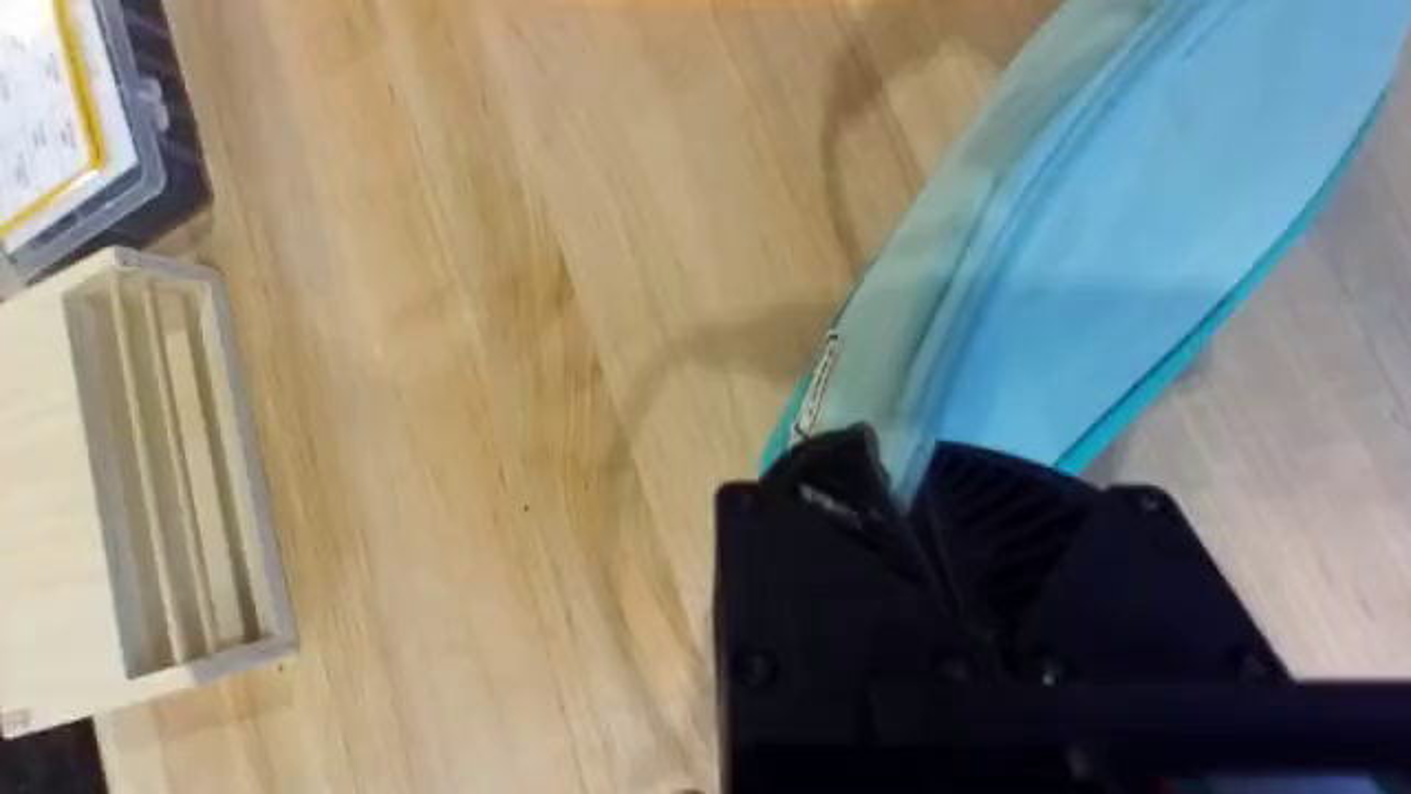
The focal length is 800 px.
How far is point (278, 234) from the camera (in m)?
0.380
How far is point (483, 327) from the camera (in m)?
0.338
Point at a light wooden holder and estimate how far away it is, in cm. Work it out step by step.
Location: (166, 473)
Endpoints: (64, 273), (153, 698)
Apparent size = sqrt((153 - 64)^2 + (698 - 273)^2) = 434 px
Actual size ≈ 18.5 cm
Depth = focal length * actual size / apparent size = 800 * 18.5 / 434 = 34.1 cm
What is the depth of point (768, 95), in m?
0.308
